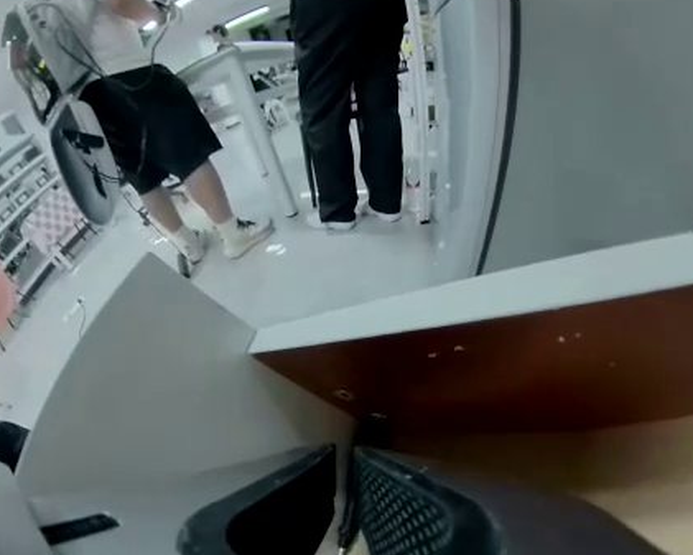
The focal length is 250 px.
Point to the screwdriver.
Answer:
(344,531)

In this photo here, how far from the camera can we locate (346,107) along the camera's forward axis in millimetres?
781

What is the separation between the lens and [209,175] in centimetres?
86.3

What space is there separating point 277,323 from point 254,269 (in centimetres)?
33.1

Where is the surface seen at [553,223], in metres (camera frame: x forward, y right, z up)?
(0.370, 0.365, 0.110)

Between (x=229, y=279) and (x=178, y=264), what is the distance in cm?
31.3

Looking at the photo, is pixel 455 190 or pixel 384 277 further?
pixel 384 277

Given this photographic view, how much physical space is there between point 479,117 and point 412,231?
2.261 feet

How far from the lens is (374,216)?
110.2 centimetres

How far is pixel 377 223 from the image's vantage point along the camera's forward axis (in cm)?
106.0

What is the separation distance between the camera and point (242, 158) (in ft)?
7.567

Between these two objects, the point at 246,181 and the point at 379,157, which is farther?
the point at 246,181

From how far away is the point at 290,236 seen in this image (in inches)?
43.82

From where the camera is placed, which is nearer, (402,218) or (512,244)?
(512,244)

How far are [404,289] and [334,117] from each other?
616 millimetres

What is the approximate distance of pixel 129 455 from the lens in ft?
0.170

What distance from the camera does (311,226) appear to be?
1.118 metres

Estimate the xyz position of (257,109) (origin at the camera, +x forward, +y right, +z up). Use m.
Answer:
(0.921, -0.355, 0.698)
